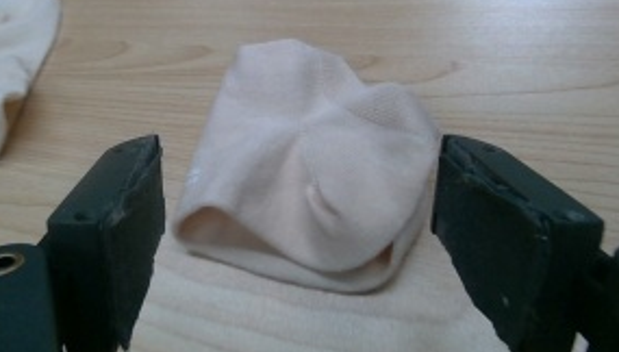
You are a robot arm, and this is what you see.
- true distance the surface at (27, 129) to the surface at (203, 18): 11 cm
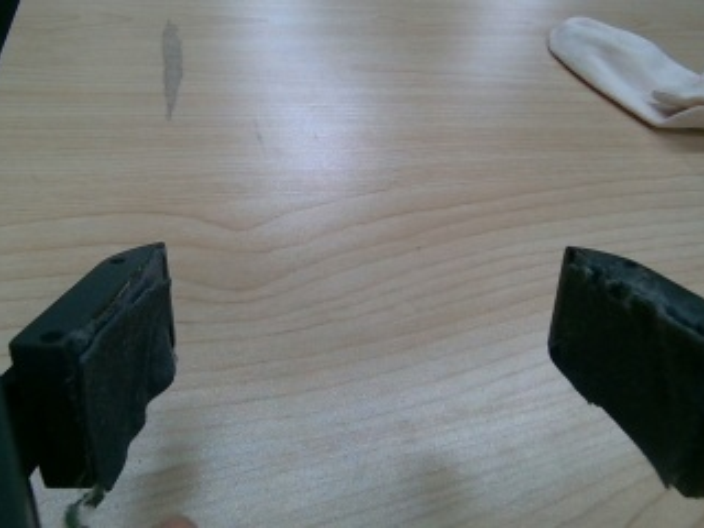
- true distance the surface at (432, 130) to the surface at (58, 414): 19 cm
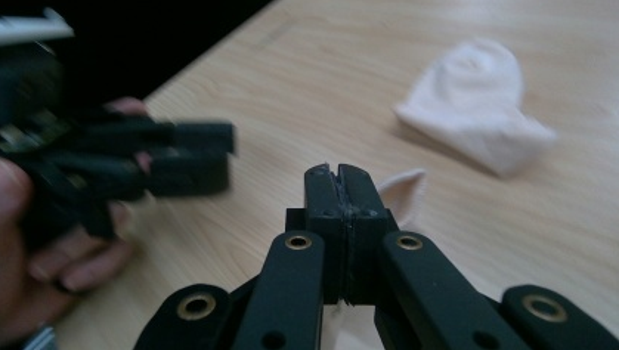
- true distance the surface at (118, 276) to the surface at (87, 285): 3 cm
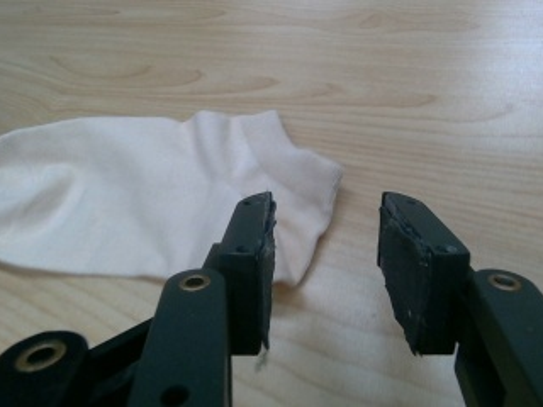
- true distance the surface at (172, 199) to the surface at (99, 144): 5 cm
